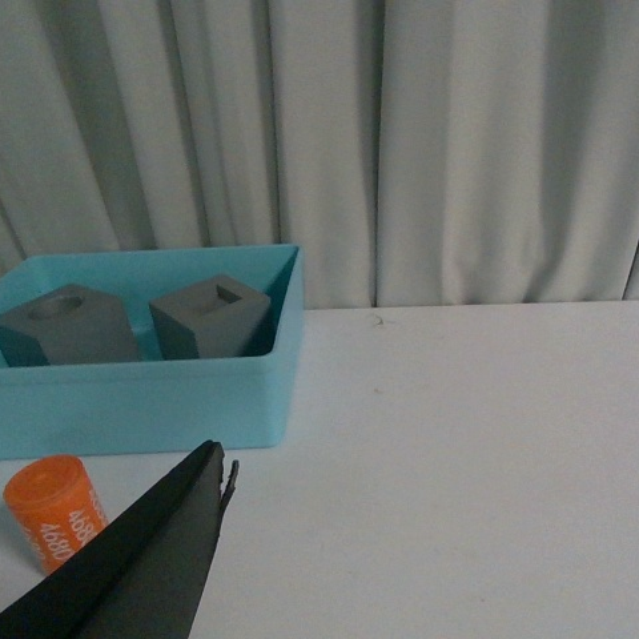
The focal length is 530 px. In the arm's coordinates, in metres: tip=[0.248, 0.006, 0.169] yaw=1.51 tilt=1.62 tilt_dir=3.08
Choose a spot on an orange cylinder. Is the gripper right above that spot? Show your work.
Orange cylinder: at (52, 511)
Where the gripper would land: below the image
Error right in the image ≈ -0.215 m
Error up in the image ≈ 0.158 m
Image right, in the arm's axes = (cos(yaw), sin(yaw)) = (cos(1.51), sin(1.51)) = (0.061, 0.998)
Image up, in the arm's axes = (-sin(yaw), cos(yaw)) = (-0.998, 0.061)
Move = error right · image right + error up · image up = -0.215 · (0.061, 0.998) + 0.158 · (-0.998, 0.061) = (-0.171, -0.205) m
Goal = tip + move = (0.248, 0.006) + (-0.171, -0.205) = (0.077, -0.199) m
Distance to move = √((-0.171)² + (-0.205)²) = 0.267 m
Lined up (within 0.02 m)? 0.267 ≥ 0.02, so no
